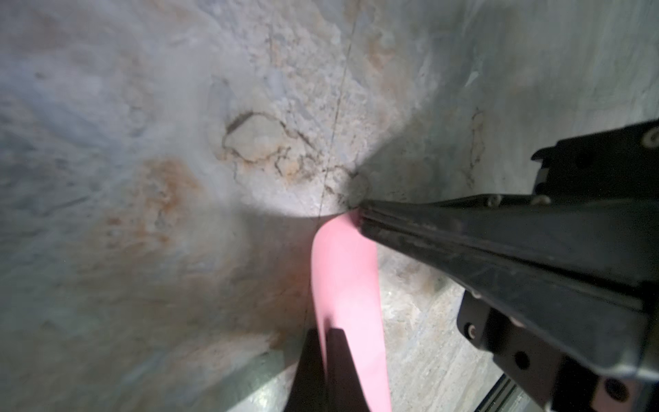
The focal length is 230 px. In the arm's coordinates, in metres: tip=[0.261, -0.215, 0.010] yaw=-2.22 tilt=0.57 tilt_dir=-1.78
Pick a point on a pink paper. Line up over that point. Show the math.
Pink paper: pixel (345, 278)
Spot straight below the gripper: (319, 332)
Error right in the image ≈ 0.012 m
Error up in the image ≈ 0.022 m
Image right, in the arm's axes = (cos(yaw), sin(yaw)) = (cos(-2.22), sin(-2.22)) = (-0.605, -0.797)
Image up, in the arm's axes = (-sin(yaw), cos(yaw)) = (0.797, -0.605)
Move = error right × image right + error up × image up = 0.012 × (-0.605, -0.797) + 0.022 × (0.797, -0.605) = (0.010, -0.023) m
Target = tip + move = (0.261, -0.215) + (0.010, -0.023) = (0.271, -0.238) m
Length of the move = √(0.010² + (-0.023)²) = 0.025 m
Lined up to begin with (within 0.02 m)? 0.025 ≥ 0.02, so no
